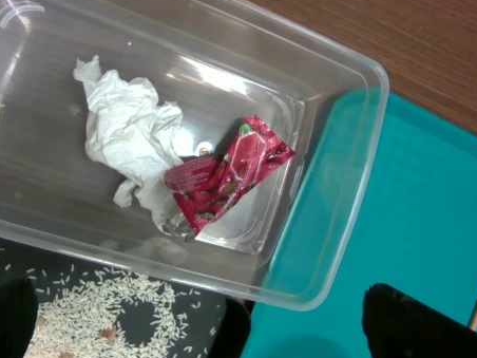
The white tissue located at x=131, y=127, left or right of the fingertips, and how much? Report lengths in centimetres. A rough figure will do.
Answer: I'd say 5 centimetres to the left.
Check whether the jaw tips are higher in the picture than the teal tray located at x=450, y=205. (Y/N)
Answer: N.
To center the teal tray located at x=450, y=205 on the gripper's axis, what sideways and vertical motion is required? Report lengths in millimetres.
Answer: Aligning the claw with the teal tray located at x=450, y=205 in the gripper frame takes 281 millimetres to the right and 128 millimetres down.
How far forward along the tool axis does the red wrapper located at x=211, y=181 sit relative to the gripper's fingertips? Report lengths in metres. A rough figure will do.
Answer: Roughly 0.19 metres ahead of the tips.
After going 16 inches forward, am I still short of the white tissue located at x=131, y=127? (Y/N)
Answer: N
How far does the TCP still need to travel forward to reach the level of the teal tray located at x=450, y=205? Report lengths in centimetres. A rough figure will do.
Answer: 26 centimetres or so.
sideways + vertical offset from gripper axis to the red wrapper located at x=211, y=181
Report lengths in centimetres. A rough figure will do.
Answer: It's 1 centimetre to the right and 6 centimetres down in the gripper's frame.
